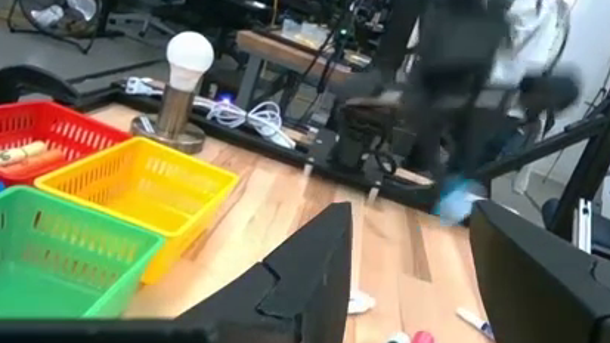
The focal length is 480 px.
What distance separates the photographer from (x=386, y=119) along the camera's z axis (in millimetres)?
715

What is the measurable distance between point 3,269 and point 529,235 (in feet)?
1.28

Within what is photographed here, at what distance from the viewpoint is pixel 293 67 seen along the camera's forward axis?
2069mm

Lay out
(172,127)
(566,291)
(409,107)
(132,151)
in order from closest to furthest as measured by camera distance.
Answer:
(566,291)
(409,107)
(132,151)
(172,127)

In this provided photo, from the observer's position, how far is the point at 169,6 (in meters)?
4.16

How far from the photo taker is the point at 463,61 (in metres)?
0.31

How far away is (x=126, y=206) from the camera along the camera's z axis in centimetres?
50.8

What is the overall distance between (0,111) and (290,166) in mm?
370

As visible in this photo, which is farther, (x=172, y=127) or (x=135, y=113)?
(x=135, y=113)

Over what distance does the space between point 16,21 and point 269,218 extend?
13.763 feet

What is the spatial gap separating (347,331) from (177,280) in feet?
0.49

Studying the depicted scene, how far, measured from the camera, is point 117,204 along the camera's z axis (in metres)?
0.51

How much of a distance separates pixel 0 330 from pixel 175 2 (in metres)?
4.48

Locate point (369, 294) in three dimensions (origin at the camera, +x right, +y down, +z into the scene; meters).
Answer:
(0.067, 0.124, 0.486)

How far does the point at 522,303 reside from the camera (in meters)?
0.08

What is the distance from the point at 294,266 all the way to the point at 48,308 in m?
0.34

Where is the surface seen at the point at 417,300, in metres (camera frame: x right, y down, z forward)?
(0.119, 0.136, 0.501)

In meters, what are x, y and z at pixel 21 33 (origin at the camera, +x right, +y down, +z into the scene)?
(-2.182, -1.085, 3.978)

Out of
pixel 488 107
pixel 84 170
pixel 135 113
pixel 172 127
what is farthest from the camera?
pixel 135 113

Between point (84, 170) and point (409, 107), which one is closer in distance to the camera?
point (409, 107)

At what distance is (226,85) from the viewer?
2.80m

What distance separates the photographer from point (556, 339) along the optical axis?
0.217 ft

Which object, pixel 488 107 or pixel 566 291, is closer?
pixel 566 291
